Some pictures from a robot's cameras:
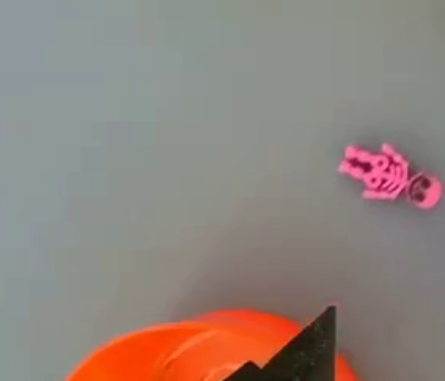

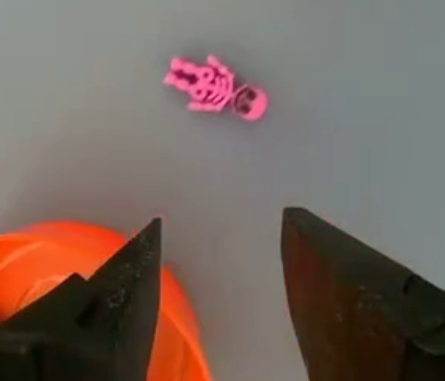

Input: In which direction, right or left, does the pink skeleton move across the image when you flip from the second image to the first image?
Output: right
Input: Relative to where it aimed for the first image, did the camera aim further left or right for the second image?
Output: right
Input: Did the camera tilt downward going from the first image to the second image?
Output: yes
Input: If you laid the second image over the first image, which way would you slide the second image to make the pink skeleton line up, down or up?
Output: down
